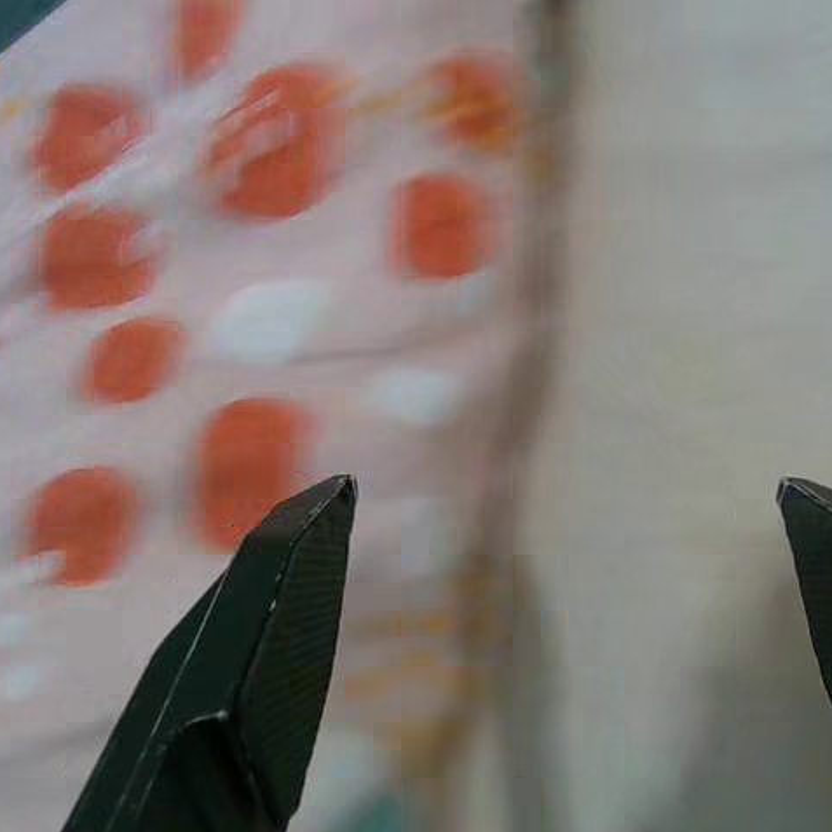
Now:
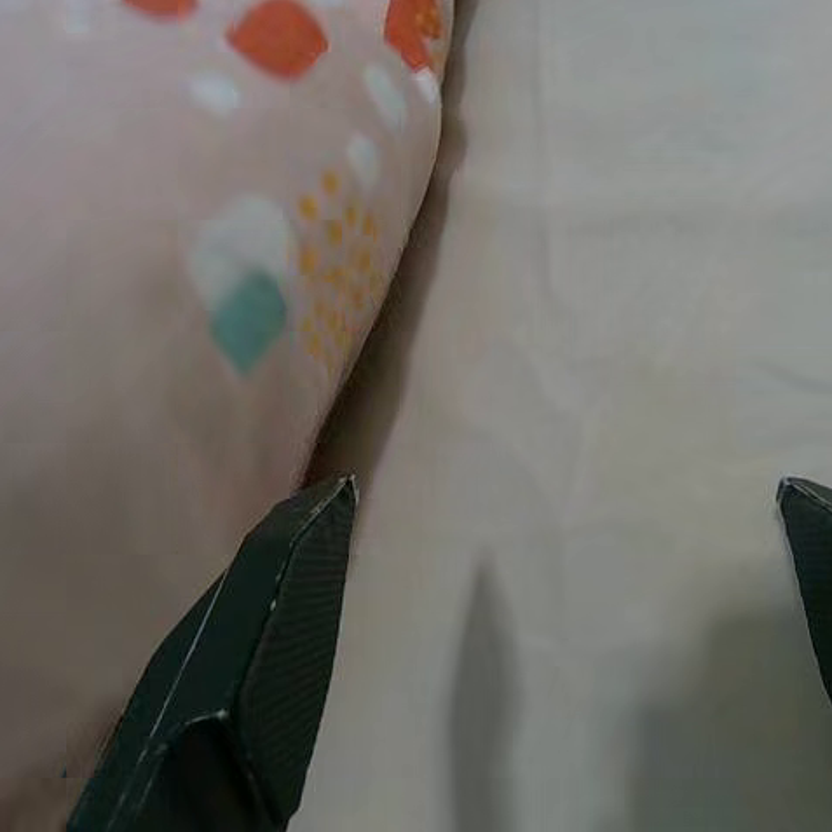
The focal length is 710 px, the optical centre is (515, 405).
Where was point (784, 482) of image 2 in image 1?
on the gripper
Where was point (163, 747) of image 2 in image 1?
on the gripper
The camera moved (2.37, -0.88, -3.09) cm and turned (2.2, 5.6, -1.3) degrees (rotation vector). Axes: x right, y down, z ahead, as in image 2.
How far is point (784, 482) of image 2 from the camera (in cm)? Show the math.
In image 1: it moves with the camera, so can't triangulate
Depth ≈ 11.1 cm
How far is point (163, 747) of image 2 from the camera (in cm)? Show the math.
In image 1: it moves with the camera, so can't triangulate
Depth ≈ 6.2 cm
